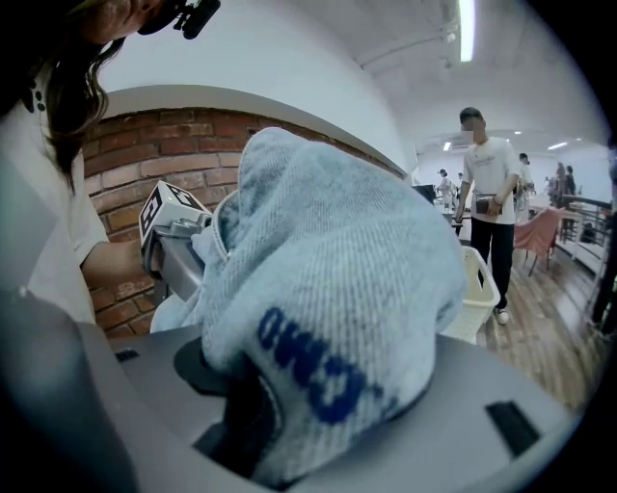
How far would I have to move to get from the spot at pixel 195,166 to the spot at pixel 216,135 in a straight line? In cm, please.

They're about 13.3 cm apart.

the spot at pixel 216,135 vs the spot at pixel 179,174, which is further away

Looks like the spot at pixel 216,135.

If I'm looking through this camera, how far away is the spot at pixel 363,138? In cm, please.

Somewhere near 80.0 cm.

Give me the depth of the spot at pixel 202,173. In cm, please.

35.7 cm from the camera.

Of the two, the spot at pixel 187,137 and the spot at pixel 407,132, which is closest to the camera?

The spot at pixel 187,137 is closer to the camera.

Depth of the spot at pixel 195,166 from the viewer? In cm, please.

Around 33.8 cm.

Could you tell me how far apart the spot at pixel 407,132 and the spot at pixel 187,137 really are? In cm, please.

About 341.9 cm apart.

